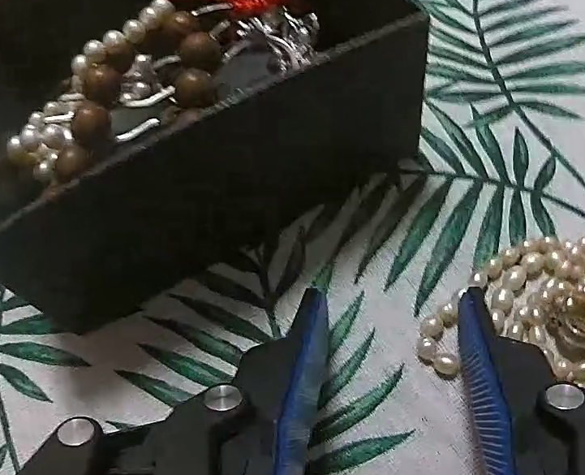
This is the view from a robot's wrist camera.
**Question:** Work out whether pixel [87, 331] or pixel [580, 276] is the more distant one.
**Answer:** pixel [87, 331]

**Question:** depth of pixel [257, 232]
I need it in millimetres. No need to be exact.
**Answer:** 149mm

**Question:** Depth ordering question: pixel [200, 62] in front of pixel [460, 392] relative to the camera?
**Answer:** no

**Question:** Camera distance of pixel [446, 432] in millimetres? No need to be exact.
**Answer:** 116mm

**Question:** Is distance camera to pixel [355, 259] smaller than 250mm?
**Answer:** yes

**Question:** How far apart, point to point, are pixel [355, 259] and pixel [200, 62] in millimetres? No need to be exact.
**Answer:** 79mm

